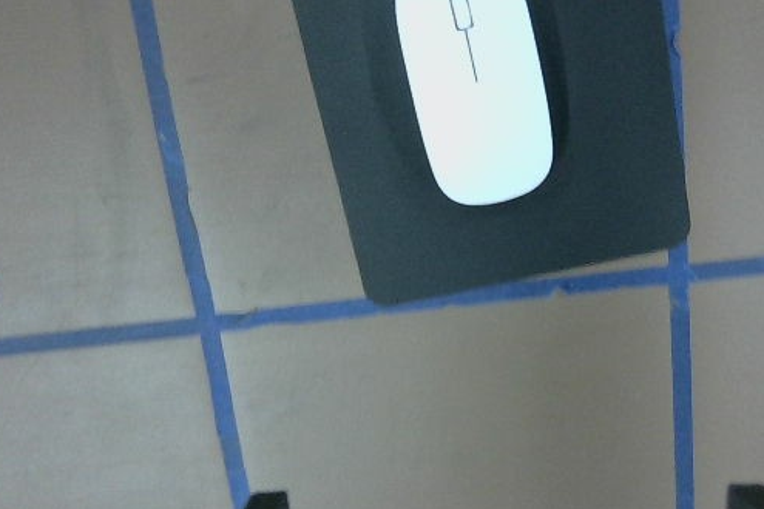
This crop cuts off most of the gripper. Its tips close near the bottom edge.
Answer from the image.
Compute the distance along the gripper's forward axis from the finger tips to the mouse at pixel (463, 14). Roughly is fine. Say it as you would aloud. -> Seventeen centimetres
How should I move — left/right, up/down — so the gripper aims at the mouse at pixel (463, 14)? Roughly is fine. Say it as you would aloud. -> One centimetre left and fourteen centimetres up
